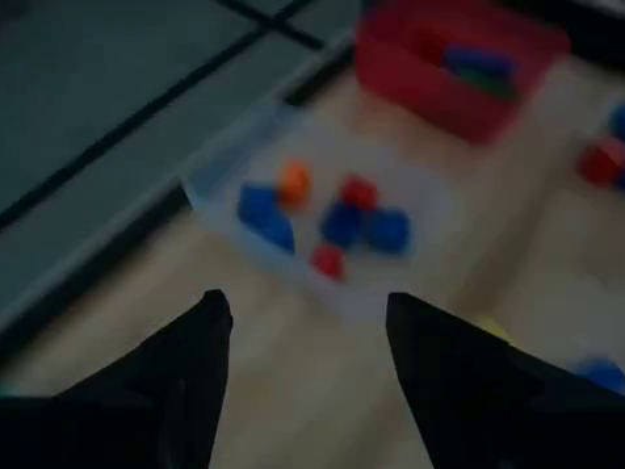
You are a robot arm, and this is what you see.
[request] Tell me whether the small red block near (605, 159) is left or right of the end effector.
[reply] Right.
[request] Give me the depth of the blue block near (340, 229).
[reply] 36.7cm.
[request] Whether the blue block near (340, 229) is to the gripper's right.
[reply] Yes.
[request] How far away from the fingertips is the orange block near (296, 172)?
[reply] 29.0cm.
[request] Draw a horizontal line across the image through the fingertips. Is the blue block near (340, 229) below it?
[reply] No.
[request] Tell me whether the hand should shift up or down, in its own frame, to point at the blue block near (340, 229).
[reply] Down.
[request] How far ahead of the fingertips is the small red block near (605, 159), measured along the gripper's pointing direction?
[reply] 28.9cm.
